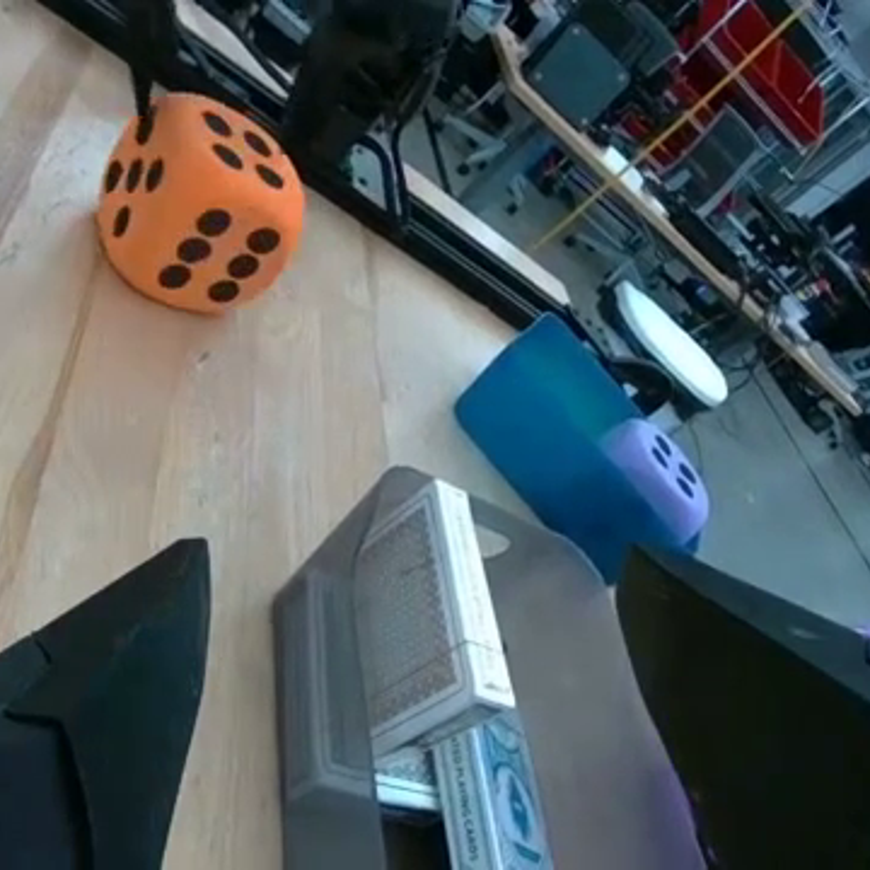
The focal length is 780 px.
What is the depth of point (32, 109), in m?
0.438
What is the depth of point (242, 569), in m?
0.339
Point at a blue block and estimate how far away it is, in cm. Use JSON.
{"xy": [542, 407], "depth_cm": 50.4}
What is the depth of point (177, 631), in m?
0.087
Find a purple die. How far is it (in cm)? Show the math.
Position in the image: (644, 450)
Opposite edges: (619, 424), (704, 526)
Size in the image = sqrt((704 - 619)^2 + (526 - 424)^2) = 133 px
Real size: about 8.4 cm
Distance from the camera = focal length * real size / size in the image = 780 * 8.4 / 133 = 49.3 cm
